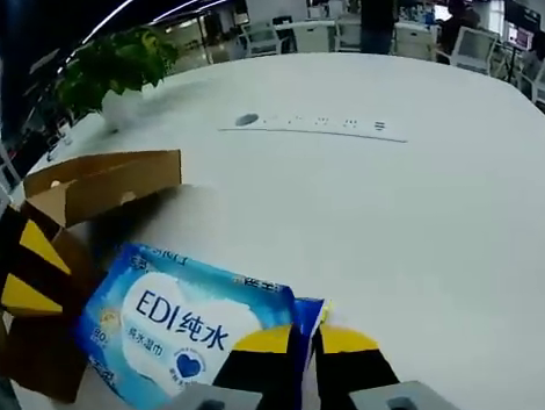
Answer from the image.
**Estimate the camera's range to the spot at <303, 166>.**
271 mm.

**what is distance of the spot at <489, 152> to the camera**
229 mm.

**how far away is the spot at <389, 242> from the camera in this shot**
179 mm.

**what is distance of the spot at <320, 355> to the camera**
74 mm.

**how far away is the spot at <479, 80> from the camera in this shot**
454 mm.

**How far does the camera sit from the spot at <258, 78>?**
595 mm.

**what is distance of the spot at <210, 241> to the camera**
221 mm.

**Q: distance between the spot at <303, 166> and the spot at <210, 241>?**
129 mm.

